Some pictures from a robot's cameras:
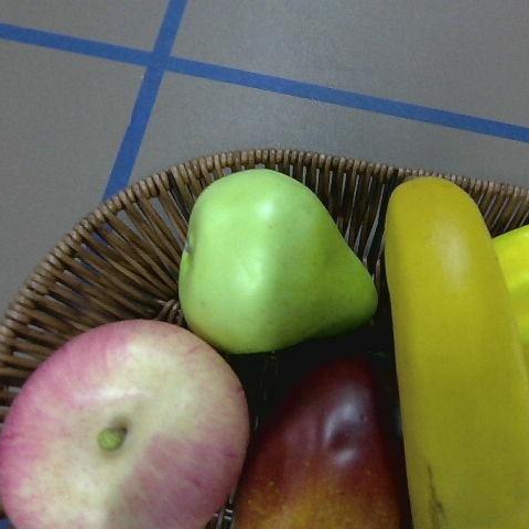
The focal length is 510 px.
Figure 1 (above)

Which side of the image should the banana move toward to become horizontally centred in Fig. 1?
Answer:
Left
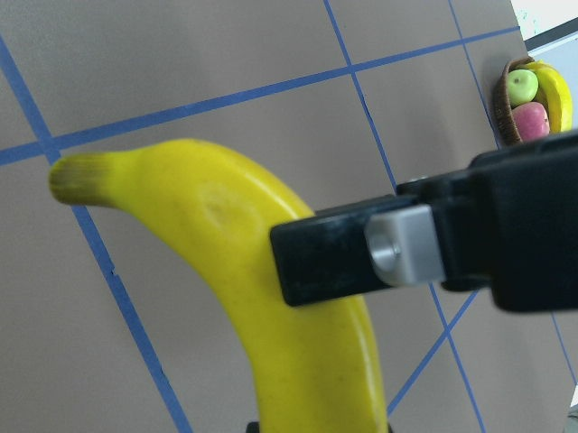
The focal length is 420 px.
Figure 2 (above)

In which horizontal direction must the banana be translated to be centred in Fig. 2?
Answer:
Right
